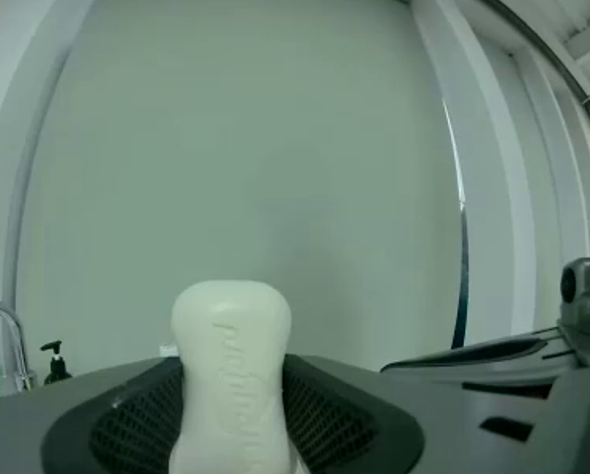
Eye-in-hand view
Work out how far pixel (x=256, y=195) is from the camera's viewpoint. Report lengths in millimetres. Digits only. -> 671
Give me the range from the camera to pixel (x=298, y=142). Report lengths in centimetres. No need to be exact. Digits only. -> 74
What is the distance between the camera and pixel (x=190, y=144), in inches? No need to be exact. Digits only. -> 25
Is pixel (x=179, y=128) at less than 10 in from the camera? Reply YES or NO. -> NO
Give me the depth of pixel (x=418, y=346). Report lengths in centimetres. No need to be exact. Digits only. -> 83
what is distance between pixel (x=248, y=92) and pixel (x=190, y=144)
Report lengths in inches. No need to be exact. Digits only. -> 11
